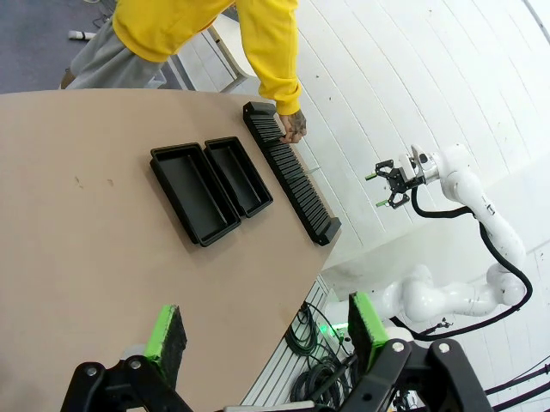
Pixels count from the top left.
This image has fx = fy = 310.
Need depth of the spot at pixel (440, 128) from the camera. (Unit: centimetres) 172.2 centimetres
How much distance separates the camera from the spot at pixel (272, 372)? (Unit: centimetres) 74.8 centimetres
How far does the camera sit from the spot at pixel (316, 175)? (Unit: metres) 2.136 metres
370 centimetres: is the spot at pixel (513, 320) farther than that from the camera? nope
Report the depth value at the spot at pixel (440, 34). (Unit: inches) 61.5 inches
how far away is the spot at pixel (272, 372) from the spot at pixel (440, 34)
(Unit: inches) 80.9 inches
